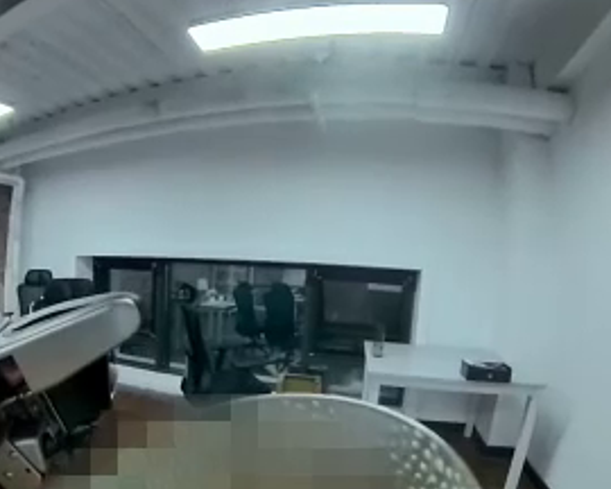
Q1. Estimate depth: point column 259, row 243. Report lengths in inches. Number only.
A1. 105.2

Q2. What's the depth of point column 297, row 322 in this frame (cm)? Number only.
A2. 272.9

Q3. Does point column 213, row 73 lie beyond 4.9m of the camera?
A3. no

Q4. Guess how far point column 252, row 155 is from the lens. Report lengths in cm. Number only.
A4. 273.7

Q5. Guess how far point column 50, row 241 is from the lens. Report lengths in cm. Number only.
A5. 311.4

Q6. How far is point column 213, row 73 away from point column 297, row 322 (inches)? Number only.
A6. 81.7

